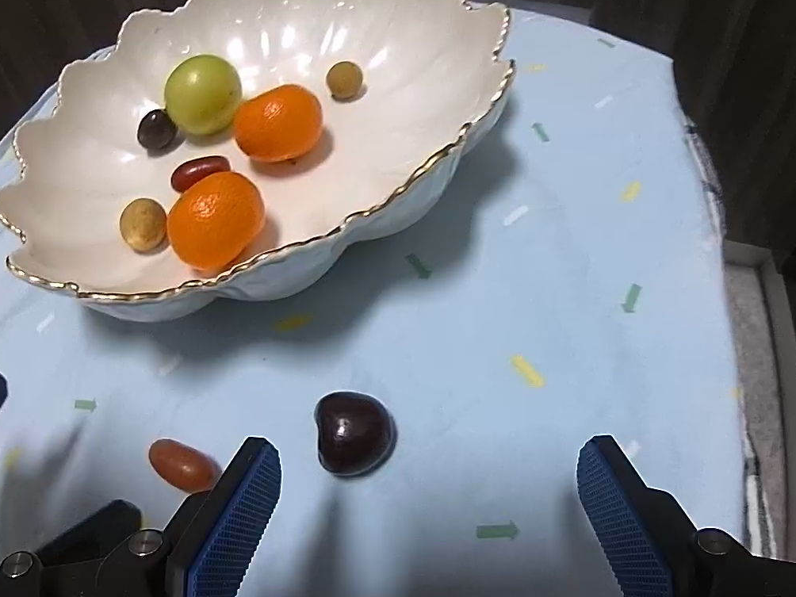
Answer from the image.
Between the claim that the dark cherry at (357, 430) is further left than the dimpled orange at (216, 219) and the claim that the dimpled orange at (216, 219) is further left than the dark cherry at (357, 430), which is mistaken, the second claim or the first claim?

The first claim.

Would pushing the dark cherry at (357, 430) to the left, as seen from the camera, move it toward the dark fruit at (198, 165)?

Yes.

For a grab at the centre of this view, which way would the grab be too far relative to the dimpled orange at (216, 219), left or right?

Right.

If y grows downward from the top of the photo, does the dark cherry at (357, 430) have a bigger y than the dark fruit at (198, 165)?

Yes.

